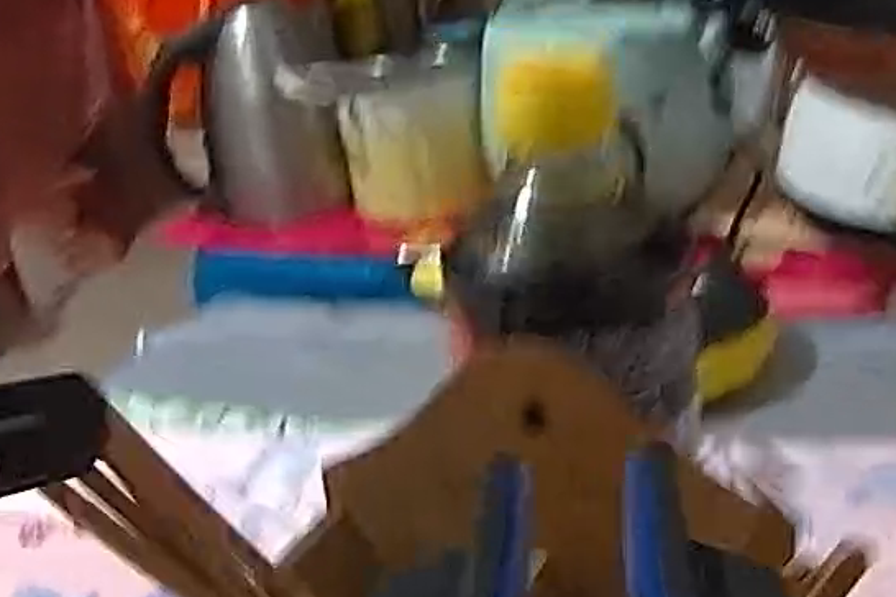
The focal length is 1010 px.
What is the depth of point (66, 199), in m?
1.94
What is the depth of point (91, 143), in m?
1.98
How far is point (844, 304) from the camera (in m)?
0.74
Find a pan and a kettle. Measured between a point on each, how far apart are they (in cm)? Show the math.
Pan: at (822, 30), depth ≈ 71.9 cm
Kettle: at (276, 163), depth ≈ 97.3 cm
Offset across the image ≈ 48.5 cm
Depth offset = 97.3 - 71.9 = 25.4 cm
Straight-line distance = √(offset across the image² + depth offset²) = √(48.5² + 25.4²) = 54.7 cm
